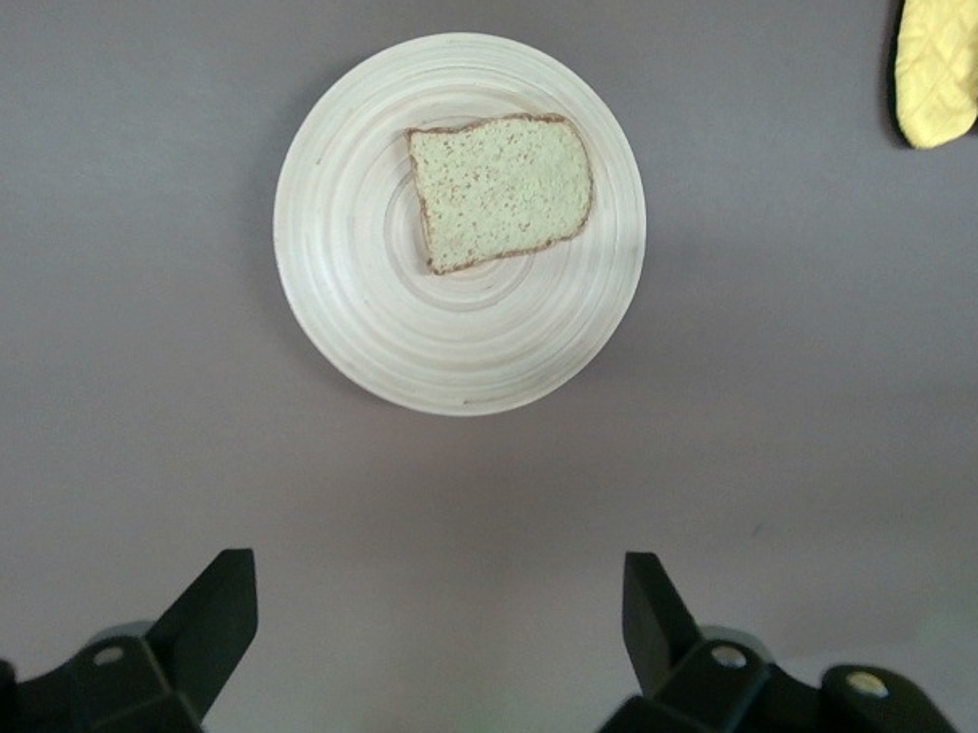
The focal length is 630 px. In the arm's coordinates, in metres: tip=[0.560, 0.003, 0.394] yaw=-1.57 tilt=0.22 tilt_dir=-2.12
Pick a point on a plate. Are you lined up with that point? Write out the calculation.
Plate: pixel (482, 339)
Spot straight below the gripper: (383, 339)
Error right in the picture ≈ 0.086 m
Error up in the picture ≈ -0.004 m
Picture right, in the arm's axes = (cos(yaw), sin(yaw)) = (cos(-1.57), sin(-1.57)) = (0.001, -1.000)
Picture up, in the arm's axes = (-sin(yaw), cos(yaw)) = (1.000, 0.001)
Move = error right × picture right + error up × picture up = 0.086 × (0.001, -1.000) + (-0.004) × (1.000, 0.001) = (-0.004, -0.086) m
Target = tip + move = (0.560, 0.003) + (-0.004, -0.086) = (0.556, -0.083) m
Distance to move = √((-0.004)² + (-0.086)²) = 0.086 m
Lined up (within 0.02 m)? 0.086 ≥ 0.02, so no
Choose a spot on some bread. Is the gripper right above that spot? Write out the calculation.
Bread: pixel (503, 184)
Spot straight below the gripper: (383, 339)
Error right in the picture ≈ 0.101 m
Error up in the picture ≈ 0.127 m
Picture right, in the arm's axes = (cos(yaw), sin(yaw)) = (cos(-1.57), sin(-1.57)) = (0.001, -1.000)
Picture up, in the arm's axes = (-sin(yaw), cos(yaw)) = (1.000, 0.001)
Move = error right × picture right + error up × picture up = 0.101 × (0.001, -1.000) + 0.127 × (1.000, 0.001) = (0.127, -0.101) m
Target = tip + move = (0.560, 0.003) + (0.127, -0.101) = (0.687, -0.098) m
Distance to move = √(0.127² + (-0.101)²) = 0.162 m
Lined up (within 0.02 m)? 0.162 ≥ 0.02, so no
